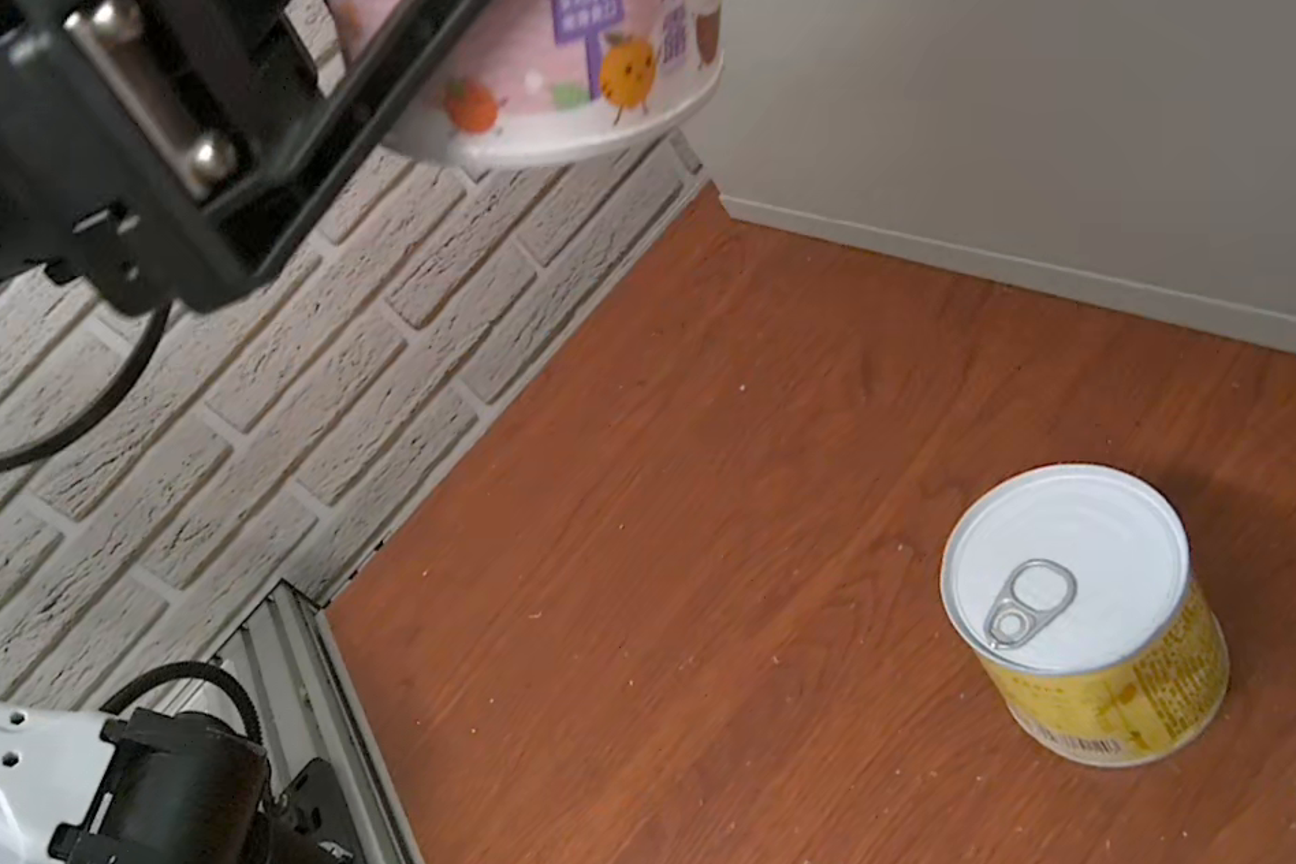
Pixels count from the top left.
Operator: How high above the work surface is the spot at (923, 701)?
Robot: About 0.000 meters.
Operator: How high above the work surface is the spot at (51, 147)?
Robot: About 0.336 meters.
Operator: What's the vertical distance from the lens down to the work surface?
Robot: About 0.341 meters.
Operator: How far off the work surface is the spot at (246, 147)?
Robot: About 0.319 meters.
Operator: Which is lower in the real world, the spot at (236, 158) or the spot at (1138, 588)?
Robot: The spot at (1138, 588).
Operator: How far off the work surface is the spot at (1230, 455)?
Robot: About 0.000 meters.
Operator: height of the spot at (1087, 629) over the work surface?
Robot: About 0.061 meters.
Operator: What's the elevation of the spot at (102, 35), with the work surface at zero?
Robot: About 0.342 meters.
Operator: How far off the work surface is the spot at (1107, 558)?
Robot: About 0.061 meters.
